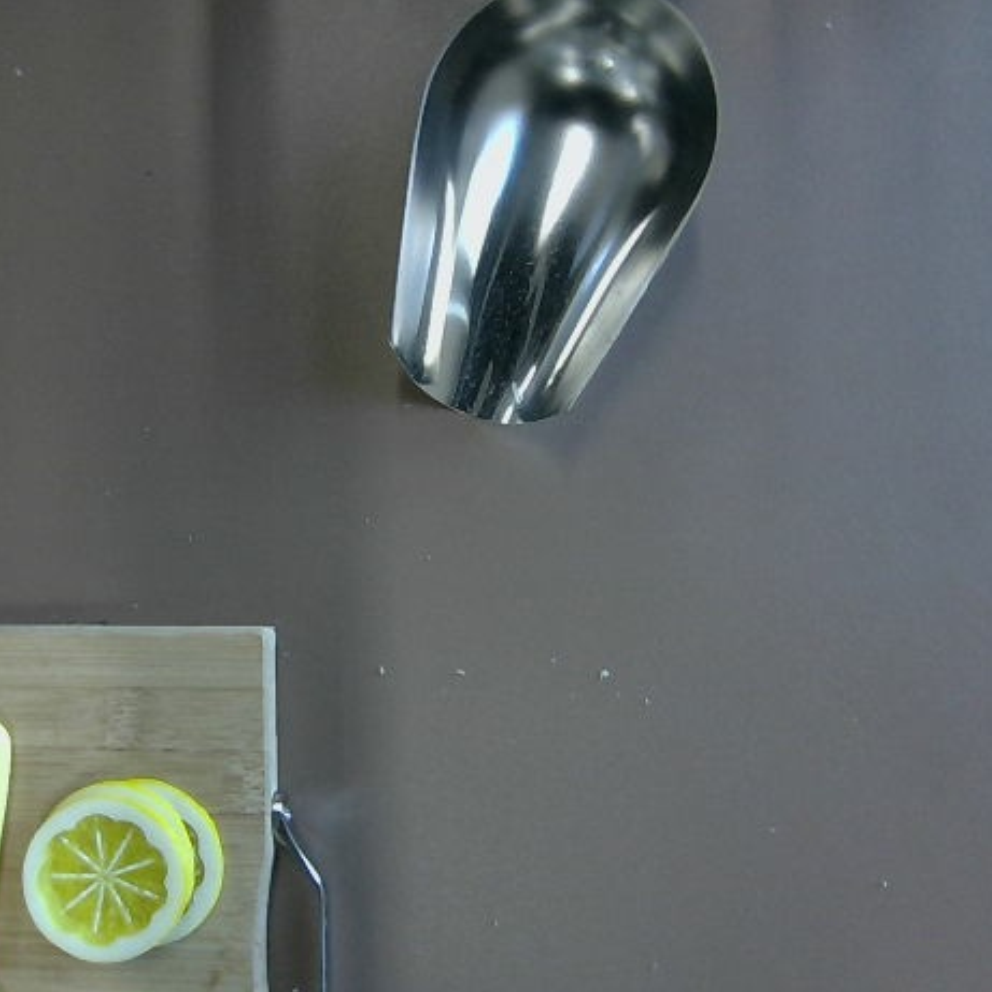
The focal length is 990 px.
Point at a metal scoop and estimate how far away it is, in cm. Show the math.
Pixel: (564, 138)
Opposite edges: (414, 159), (687, 217)
Size in pixels = sqrt((687 - 414)^2 + (217 - 159)^2) = 279 px
Actual size ≈ 9.2 cm
Distance from the camera = focal length * actual size / size in pixels = 990 * 9.2 / 279 = 32.6 cm
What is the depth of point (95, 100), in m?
0.378
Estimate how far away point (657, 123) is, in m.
0.328
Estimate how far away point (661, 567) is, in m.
0.358
